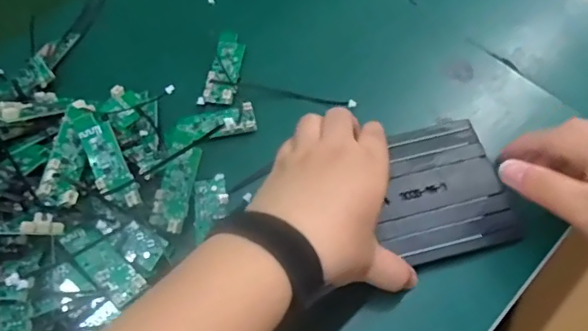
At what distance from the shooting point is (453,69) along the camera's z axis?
0.465 meters

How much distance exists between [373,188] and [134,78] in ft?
0.757

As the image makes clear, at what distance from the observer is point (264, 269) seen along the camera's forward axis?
0.866ft

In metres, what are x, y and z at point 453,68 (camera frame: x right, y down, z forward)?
(0.137, -0.083, 0.465)

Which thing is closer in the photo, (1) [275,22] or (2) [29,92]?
(2) [29,92]

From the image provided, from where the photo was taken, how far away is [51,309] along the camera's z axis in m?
0.327

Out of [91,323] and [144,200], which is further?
[144,200]

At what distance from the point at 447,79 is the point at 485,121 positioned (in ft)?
0.168

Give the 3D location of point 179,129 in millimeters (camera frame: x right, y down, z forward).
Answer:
(-88, -28, 416)

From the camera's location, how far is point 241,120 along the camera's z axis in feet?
1.371

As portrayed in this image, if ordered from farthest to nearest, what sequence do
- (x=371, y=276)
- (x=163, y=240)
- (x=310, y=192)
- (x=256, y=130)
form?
(x=256, y=130) > (x=163, y=240) > (x=371, y=276) > (x=310, y=192)

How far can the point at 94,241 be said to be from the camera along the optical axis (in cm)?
36.0

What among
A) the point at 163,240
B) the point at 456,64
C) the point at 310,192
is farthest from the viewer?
the point at 456,64

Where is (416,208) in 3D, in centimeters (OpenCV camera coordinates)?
(8.7, 3.1, 38.4)

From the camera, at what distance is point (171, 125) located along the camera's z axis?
16.47 inches

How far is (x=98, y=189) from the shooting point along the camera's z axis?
0.364m

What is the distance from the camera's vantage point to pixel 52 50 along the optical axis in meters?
0.454

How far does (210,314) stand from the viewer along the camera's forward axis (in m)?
0.246

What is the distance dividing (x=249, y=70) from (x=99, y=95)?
0.410 ft

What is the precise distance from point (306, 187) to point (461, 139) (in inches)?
6.48

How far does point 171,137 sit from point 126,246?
0.091m

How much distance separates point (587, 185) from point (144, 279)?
0.921ft

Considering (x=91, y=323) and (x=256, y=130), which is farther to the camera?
(x=256, y=130)
